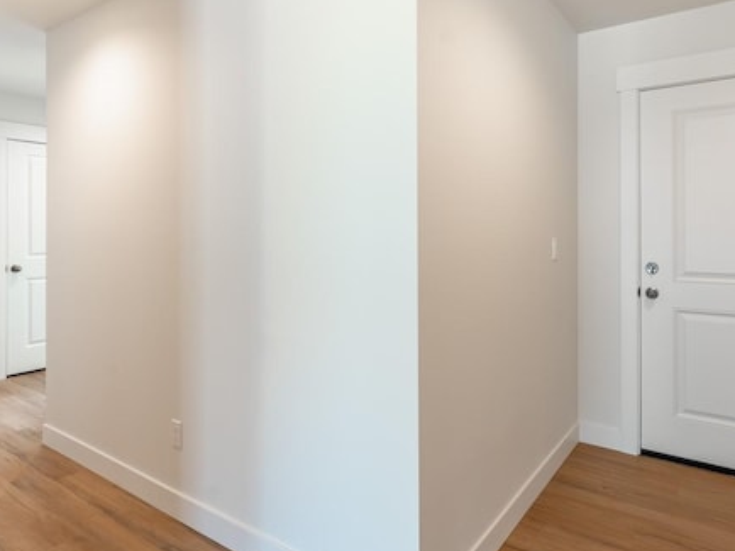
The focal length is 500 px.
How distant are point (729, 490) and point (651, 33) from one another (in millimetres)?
2424

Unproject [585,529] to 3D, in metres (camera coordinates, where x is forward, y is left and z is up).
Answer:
(2.20, -0.94, -1.07)

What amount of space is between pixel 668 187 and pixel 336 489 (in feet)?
7.62

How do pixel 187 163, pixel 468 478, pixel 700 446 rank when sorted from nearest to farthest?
1. pixel 468 478
2. pixel 187 163
3. pixel 700 446

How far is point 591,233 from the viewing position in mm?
2912

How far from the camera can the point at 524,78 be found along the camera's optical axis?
7.19 feet

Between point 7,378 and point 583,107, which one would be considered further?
point 7,378

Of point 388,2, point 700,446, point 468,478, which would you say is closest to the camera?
point 388,2

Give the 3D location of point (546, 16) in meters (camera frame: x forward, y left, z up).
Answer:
(2.39, -0.92, 1.34)

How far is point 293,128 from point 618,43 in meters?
2.13

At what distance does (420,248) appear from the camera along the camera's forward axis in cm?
152

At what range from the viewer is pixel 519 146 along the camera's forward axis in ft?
7.09

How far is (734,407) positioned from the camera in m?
2.60

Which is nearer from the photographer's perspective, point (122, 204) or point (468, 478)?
point (468, 478)

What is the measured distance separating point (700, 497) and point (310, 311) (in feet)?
6.95

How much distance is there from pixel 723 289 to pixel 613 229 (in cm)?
63

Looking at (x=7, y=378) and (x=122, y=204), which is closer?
(x=122, y=204)

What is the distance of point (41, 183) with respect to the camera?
4.73 meters

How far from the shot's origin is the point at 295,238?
181cm

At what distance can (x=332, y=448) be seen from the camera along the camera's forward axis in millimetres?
1781

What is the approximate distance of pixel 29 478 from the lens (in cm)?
278

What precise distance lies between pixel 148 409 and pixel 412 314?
1583mm

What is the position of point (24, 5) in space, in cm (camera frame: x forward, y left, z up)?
(263, 180, 143)
